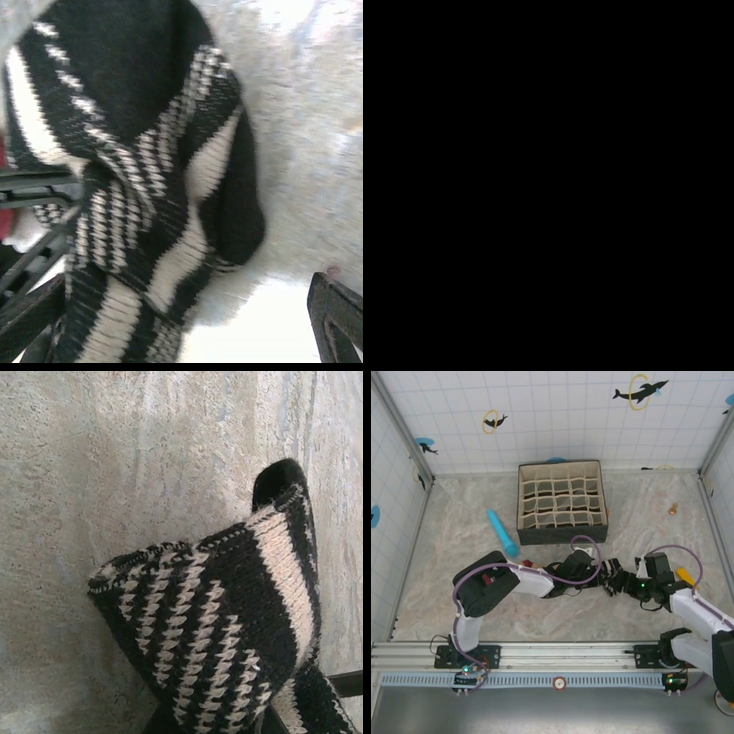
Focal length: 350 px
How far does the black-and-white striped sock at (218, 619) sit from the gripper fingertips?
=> 0.040 meters
